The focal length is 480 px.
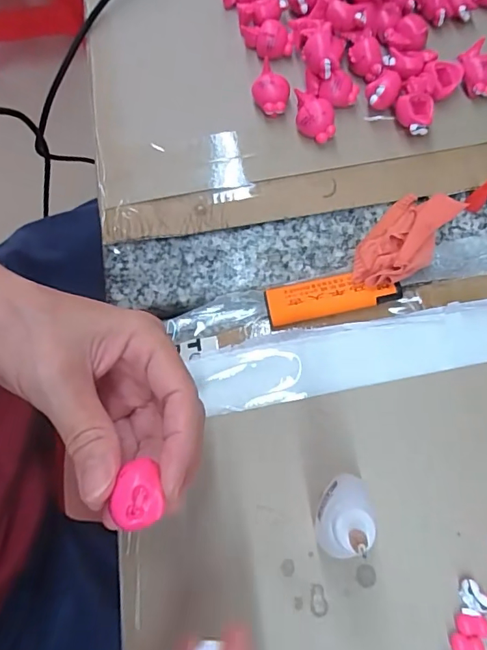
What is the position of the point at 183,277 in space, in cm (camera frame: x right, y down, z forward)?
(-3.7, -3.3, 30.3)

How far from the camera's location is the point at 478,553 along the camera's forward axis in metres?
0.254

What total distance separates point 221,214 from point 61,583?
0.955 feet

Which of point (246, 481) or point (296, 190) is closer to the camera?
point (246, 481)

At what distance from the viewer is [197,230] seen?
305 mm

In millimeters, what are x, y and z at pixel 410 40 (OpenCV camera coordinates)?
(118, -201, 303)

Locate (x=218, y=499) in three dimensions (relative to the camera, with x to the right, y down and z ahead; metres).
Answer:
(-0.012, 0.089, 0.273)

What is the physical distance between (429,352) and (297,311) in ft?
0.263

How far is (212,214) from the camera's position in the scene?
30.6cm

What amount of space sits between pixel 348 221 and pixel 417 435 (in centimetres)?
13.5

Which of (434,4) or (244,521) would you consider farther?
(434,4)

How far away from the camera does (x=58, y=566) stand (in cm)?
39.3

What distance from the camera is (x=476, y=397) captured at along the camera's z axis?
27.1 centimetres

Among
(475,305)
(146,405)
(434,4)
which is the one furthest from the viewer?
(434,4)

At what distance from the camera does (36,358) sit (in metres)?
0.209

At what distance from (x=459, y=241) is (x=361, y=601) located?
20.9 cm

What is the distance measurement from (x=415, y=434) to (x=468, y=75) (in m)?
0.238

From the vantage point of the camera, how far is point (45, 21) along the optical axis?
105.0cm

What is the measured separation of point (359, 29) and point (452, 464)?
28.6 cm

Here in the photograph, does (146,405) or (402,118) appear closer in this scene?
(146,405)

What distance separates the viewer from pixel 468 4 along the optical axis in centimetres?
31.5

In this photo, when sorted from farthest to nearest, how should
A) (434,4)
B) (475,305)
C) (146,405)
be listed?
(434,4)
(475,305)
(146,405)

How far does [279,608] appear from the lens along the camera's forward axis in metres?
0.259
